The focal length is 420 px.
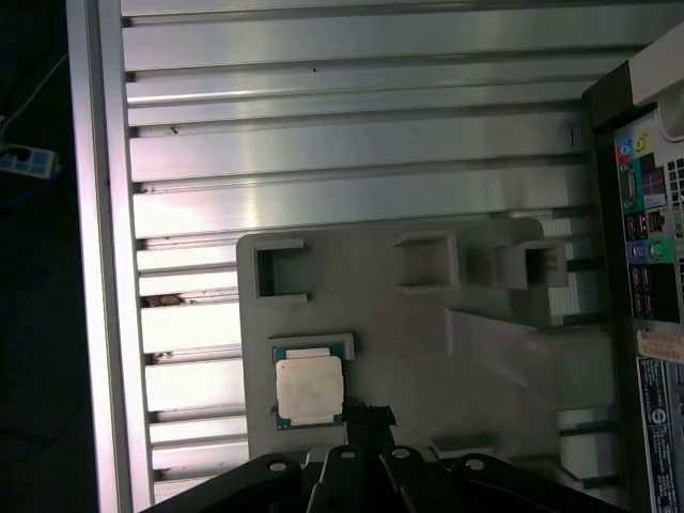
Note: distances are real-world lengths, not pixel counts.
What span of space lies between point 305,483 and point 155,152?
0.259 m

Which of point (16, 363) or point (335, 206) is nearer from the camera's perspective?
point (335, 206)

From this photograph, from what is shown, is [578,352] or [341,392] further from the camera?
[341,392]

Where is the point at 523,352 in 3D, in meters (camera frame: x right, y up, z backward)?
(0.075, -0.037, -0.174)

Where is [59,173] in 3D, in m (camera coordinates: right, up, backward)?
(-0.725, 0.226, -1.072)

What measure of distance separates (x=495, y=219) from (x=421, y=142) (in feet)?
0.252

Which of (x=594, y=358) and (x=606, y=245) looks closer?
(x=594, y=358)

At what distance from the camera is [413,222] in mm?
304

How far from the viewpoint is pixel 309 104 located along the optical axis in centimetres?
30.2

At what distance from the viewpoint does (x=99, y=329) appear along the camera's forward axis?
28.9 cm

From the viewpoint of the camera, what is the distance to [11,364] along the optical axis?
3.469 feet

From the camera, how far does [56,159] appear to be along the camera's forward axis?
106.3 centimetres

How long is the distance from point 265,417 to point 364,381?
2.82 inches

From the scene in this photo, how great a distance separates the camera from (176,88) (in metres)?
0.297

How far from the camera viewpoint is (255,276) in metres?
0.252

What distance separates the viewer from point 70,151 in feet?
3.555

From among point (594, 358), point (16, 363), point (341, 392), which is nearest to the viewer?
point (594, 358)

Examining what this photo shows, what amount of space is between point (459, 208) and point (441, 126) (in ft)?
0.201

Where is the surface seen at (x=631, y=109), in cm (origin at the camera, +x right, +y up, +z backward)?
(18.2, 9.6, -26.2)

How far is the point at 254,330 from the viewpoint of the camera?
28.8 centimetres

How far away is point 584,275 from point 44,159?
122.9cm

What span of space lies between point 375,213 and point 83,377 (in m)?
1.077

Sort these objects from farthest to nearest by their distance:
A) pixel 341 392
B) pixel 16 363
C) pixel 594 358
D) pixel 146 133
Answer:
pixel 16 363
pixel 146 133
pixel 341 392
pixel 594 358
